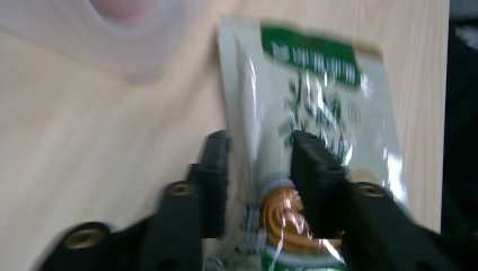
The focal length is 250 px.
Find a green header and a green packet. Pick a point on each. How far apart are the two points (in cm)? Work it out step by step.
Green header: at (322, 55), depth ≈ 16.7 cm
Green packet: at (306, 80), depth ≈ 15.4 cm
Offset in the image plane ≈ 2.5 cm
Depth offset = 16.7 - 15.4 = 1.3 cm
Total distance = √(offset in the image plane² + depth offset²) = √(2.5² + 1.3²) = 2.8 cm
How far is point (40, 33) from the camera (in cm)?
15.7
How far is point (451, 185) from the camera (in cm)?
23.9
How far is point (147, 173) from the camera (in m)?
0.136
